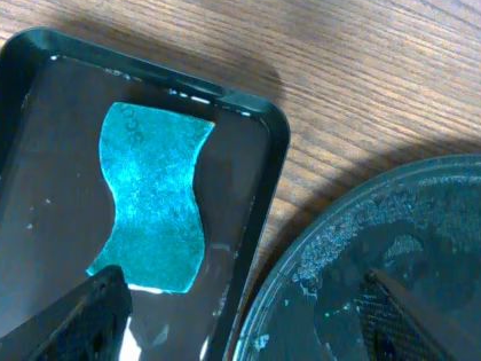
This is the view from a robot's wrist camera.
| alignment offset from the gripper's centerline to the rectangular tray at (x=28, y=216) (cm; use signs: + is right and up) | (-14.9, -7.9) |
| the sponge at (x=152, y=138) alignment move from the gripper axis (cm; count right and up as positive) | (-5.8, -2.4) |
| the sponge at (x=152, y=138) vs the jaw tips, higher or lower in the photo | higher |
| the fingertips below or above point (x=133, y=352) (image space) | above |
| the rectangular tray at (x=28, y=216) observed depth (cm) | 25.7 |
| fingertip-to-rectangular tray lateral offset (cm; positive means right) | -14.9 |
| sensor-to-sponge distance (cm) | 24.1 |
